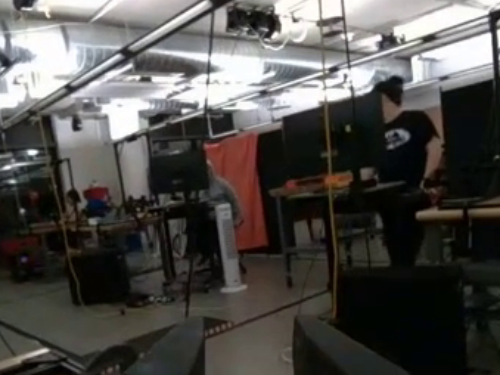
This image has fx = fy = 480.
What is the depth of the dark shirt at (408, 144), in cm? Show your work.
Actual size ≈ 43.8 cm
Opposite edges: (403, 181), (414, 111)
Apparent size = √((414 − 403)² + (181 − 111)²) = 71 px
Depth = focal length × actual size ÷ apparent size = 480 × 43.8 ÷ 71 = 296.1 cm
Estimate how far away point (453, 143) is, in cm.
283.2
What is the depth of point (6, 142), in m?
5.129
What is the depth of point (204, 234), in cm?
484.3
